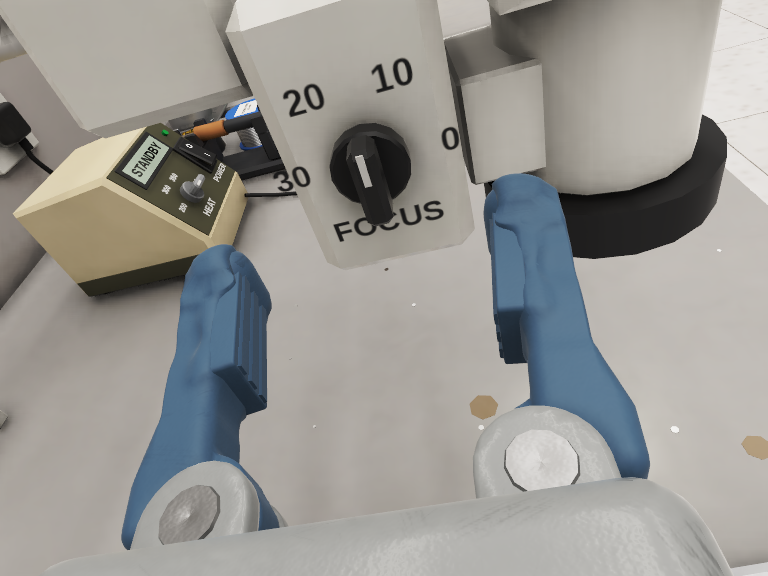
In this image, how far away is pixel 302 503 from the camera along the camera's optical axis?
0.271 m

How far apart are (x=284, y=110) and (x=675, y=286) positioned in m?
0.278

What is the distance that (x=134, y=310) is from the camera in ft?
1.485

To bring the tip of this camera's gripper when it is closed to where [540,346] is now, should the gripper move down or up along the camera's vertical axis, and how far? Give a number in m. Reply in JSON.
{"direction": "down", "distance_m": 0.019}

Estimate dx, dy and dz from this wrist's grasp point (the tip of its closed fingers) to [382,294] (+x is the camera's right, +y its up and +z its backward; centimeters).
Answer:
(0.2, -1.5, -25.7)

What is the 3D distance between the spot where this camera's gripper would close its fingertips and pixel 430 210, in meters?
0.058

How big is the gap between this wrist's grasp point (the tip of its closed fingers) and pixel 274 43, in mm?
66

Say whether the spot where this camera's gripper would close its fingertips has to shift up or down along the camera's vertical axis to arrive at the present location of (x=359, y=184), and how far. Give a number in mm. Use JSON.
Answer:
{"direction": "up", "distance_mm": 20}

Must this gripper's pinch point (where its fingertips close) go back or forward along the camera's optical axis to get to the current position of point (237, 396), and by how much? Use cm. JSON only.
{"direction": "back", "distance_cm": 2.4}

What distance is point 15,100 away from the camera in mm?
616

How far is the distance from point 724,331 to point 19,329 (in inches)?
23.32

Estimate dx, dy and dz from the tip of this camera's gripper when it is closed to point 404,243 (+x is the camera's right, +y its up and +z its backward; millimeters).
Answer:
(11, 7, -61)

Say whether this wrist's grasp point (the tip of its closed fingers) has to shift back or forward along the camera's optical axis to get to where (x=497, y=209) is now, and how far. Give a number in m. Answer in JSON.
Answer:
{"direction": "back", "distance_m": 0.019}

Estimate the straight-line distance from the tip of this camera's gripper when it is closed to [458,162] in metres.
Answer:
0.062

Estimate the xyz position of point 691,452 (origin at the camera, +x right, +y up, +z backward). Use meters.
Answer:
(0.150, -0.080, -0.238)

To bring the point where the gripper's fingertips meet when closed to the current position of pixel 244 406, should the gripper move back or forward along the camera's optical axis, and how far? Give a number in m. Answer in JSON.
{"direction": "back", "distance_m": 0.022}

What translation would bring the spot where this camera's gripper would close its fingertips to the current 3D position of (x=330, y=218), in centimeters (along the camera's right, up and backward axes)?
(-1.6, 1.5, -5.2)

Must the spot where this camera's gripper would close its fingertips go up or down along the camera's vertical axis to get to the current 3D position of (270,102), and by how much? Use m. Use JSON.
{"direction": "up", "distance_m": 0.046}

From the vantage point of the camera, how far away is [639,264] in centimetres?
33.4
